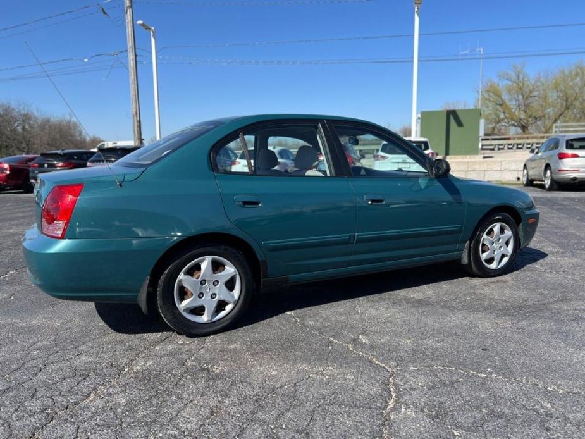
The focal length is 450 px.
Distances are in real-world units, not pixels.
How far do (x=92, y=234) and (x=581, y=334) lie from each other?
3427mm

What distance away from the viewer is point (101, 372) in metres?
2.76

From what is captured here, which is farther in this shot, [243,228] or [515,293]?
[515,293]

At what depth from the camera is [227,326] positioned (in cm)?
334

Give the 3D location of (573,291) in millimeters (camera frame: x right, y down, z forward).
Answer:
(2574, 662, 4148)

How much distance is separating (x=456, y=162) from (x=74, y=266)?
54.6 ft

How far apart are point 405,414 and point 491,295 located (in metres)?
2.17

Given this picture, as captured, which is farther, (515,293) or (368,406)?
(515,293)

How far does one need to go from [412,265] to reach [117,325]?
2.55 meters

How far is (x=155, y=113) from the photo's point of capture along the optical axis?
22.5 meters

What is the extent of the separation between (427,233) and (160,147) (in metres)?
2.41

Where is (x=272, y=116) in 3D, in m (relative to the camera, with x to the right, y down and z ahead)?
(-0.16, -0.83, 3.68)

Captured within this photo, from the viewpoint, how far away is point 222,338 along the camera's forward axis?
324cm

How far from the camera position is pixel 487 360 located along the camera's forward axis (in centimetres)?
286

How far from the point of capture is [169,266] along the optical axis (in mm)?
3098

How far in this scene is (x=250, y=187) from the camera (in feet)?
10.9

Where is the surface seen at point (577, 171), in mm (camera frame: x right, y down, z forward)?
(7383, -1236, 11742)

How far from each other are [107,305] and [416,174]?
296 centimetres

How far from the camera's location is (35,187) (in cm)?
342

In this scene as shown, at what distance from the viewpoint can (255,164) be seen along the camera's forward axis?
3.49 meters

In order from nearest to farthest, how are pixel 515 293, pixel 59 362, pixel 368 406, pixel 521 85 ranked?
pixel 368 406, pixel 59 362, pixel 515 293, pixel 521 85

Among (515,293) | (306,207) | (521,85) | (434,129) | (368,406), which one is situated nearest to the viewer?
(368,406)

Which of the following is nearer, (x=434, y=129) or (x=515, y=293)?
(x=515, y=293)
